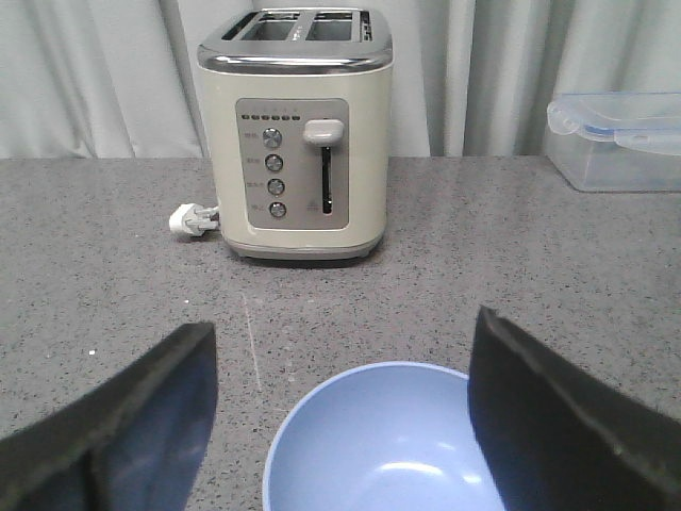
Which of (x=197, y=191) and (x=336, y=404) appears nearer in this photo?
(x=336, y=404)

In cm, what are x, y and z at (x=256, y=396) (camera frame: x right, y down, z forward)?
(-5.5, 10.7, 34.1)

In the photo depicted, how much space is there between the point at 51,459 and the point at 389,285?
1.260 feet

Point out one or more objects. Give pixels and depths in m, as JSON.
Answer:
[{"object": "blue bowl", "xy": [378, 447], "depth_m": 0.288}, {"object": "toaster", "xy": [294, 134], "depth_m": 0.388}]

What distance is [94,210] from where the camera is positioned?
0.558 metres

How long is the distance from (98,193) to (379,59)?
0.378 m

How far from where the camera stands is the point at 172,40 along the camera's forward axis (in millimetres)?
621

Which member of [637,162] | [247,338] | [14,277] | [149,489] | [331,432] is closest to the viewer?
[149,489]

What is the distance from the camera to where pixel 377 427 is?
28.9 cm

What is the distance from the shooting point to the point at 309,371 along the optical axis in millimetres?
359

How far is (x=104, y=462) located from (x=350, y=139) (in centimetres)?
34.1

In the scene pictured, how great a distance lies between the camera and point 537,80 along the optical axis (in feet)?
2.172

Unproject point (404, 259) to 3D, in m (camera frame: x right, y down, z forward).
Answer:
(0.058, 0.025, 0.472)

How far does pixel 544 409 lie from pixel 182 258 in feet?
1.423

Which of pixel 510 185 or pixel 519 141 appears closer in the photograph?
pixel 510 185

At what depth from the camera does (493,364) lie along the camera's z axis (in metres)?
0.099

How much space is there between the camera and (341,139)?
371mm

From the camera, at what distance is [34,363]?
0.369m
